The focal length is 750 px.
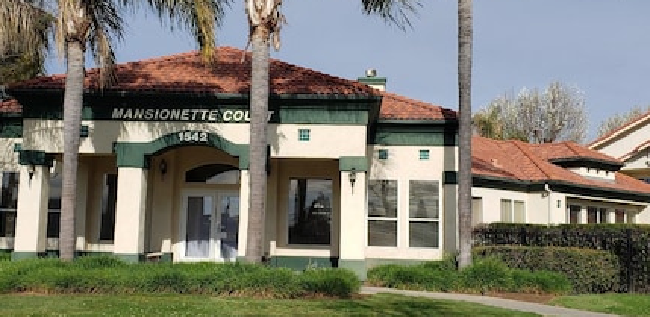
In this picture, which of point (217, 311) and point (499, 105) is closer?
point (217, 311)

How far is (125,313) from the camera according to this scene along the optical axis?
38.7 feet

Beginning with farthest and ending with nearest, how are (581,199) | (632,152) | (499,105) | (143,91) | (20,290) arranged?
1. (499,105)
2. (632,152)
3. (581,199)
4. (143,91)
5. (20,290)

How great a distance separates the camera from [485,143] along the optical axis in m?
29.9

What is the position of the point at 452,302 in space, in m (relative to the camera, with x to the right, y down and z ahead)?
(2.41, 2.73, 14.40)

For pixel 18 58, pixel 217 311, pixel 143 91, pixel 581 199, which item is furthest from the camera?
pixel 581 199

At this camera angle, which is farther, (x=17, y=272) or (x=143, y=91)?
(x=143, y=91)

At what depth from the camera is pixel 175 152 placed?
20.8m

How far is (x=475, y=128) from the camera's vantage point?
47.5 metres

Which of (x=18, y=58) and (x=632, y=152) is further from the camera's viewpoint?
(x=632, y=152)

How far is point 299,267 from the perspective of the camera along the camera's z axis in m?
20.5

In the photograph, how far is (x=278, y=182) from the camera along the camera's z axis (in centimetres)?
2081

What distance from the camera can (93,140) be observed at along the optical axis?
61.9 ft

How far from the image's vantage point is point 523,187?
26028 millimetres

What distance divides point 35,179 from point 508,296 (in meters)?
11.8

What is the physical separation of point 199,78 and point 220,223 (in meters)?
4.14

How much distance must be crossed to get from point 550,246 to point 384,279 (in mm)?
4251

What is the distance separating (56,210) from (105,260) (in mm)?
5102

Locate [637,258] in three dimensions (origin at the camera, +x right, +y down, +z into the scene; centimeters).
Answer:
(721, 231, 1774)

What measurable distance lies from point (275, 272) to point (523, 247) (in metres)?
6.63

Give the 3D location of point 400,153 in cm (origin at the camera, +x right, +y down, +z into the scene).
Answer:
(209, -13, 2082)

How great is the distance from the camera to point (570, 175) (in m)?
29.3

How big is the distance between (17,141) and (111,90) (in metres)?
4.05
